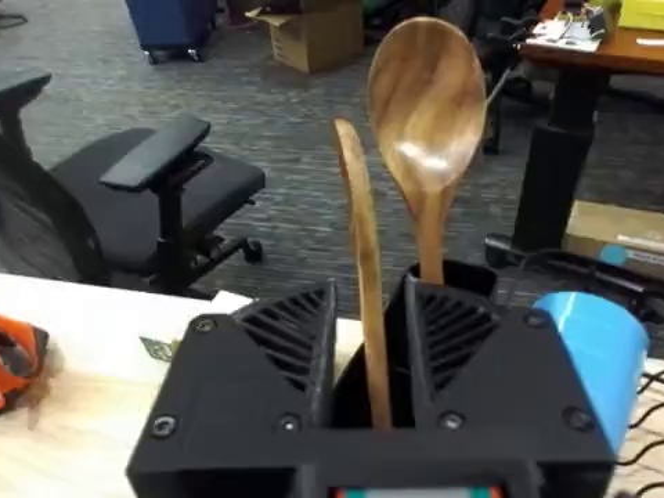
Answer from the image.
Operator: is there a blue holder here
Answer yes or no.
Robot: yes
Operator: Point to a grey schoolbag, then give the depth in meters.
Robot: not visible
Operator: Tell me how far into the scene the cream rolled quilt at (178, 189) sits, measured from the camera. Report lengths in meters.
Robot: not visible
